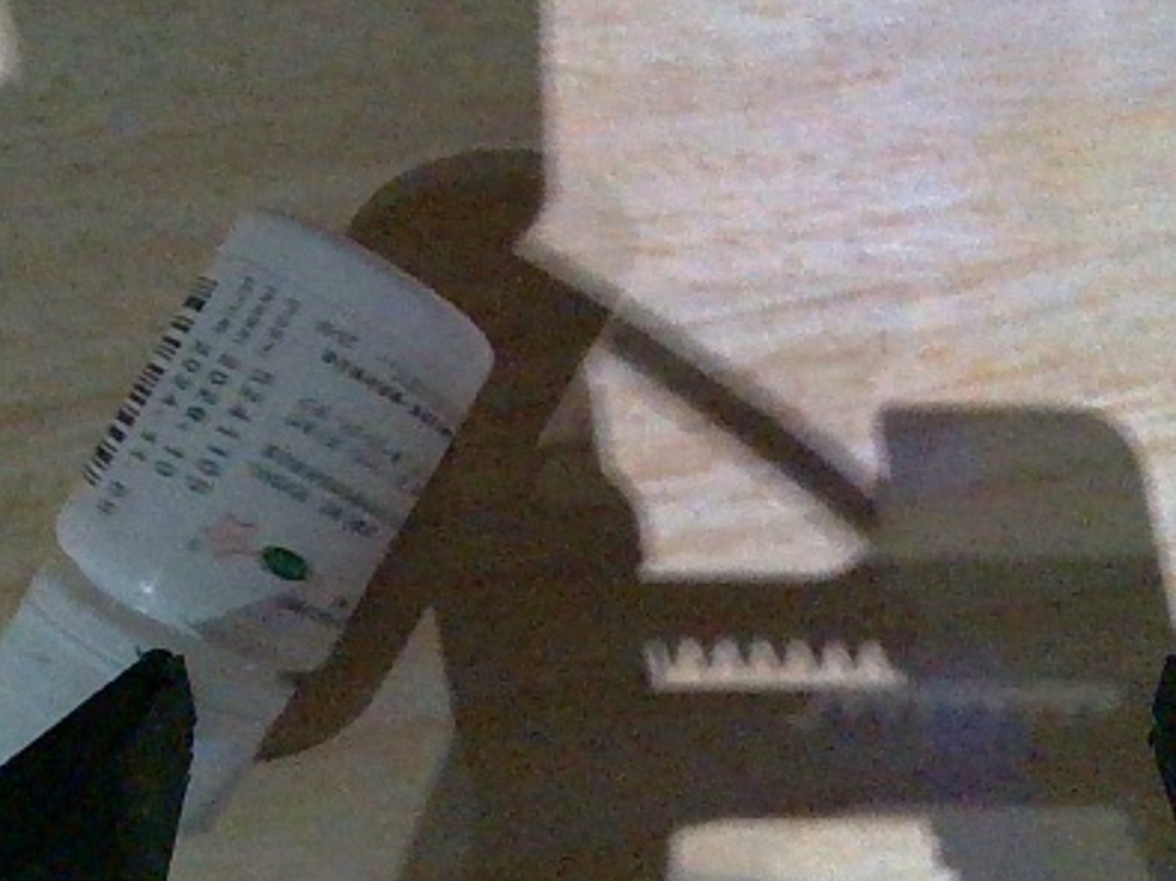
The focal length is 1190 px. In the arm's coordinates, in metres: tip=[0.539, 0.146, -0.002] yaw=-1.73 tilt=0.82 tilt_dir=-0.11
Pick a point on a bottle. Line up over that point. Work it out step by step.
Bottle: pixel (260, 465)
Going straight down, the gripper lands at: (654, 719)
Error right in the image ≈ -0.035 m
Error up in the image ≈ 0.020 m
Image right, in the arm's axes = (cos(yaw), sin(yaw)) = (cos(-1.73), sin(-1.73)) = (-0.159, -0.987)
Image up, in the arm's axes = (-sin(yaw), cos(yaw)) = (0.987, -0.159)
Move = error right × image right + error up × image up = -0.035 × (-0.159, -0.987) + 0.020 × (0.987, -0.159) = (0.025, 0.031) m
Goal = tip + move = (0.539, 0.146) + (0.025, 0.031) = (0.564, 0.177) m
Length of the move = √(0.025² + 0.031²) = 0.040 m
Already lined up (within 0.02 m)? 0.040 ≥ 0.02, so no
